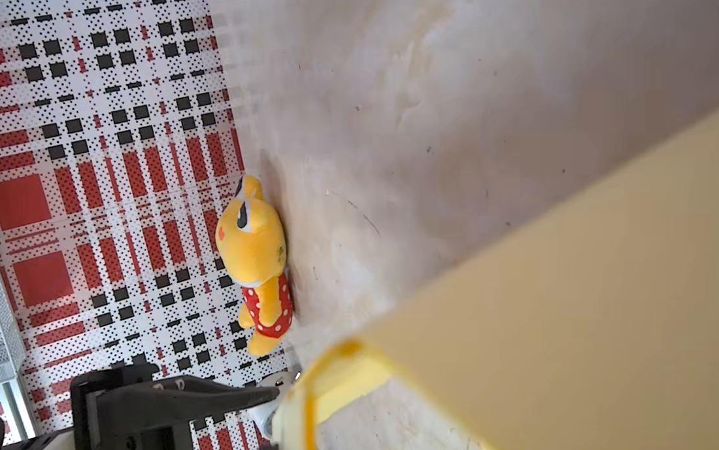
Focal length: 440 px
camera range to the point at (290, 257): 0.54 m
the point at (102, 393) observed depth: 0.21 m
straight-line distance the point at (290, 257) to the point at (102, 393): 0.34 m
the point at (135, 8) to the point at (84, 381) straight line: 0.61 m
